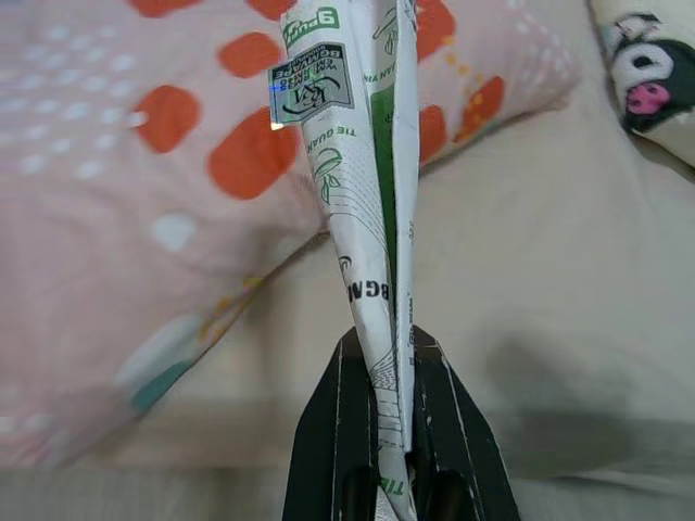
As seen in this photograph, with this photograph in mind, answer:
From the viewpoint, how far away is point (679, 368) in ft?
1.22

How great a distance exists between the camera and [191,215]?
29.2 centimetres

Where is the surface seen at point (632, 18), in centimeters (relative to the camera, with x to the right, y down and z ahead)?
(35.7, -30.5, 56.0)

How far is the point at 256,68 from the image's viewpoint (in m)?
0.32

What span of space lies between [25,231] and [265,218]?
0.15 meters

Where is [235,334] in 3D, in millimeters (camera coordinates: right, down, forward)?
(-96, 62, 371)

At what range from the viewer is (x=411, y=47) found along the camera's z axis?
11.5 cm

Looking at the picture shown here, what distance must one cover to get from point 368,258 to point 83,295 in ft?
0.85

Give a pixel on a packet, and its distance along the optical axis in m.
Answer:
[363,194], 0.091 m

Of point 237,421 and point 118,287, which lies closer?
point 118,287

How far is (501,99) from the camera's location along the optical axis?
0.43 meters

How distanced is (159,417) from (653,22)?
706mm

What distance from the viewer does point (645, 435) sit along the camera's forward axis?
360mm

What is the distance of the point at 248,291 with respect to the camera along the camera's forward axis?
34.8 cm

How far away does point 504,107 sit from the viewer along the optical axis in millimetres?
444

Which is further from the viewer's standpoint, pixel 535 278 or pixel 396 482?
pixel 535 278

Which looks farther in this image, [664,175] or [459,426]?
[664,175]

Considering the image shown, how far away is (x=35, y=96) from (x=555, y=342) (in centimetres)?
43.8
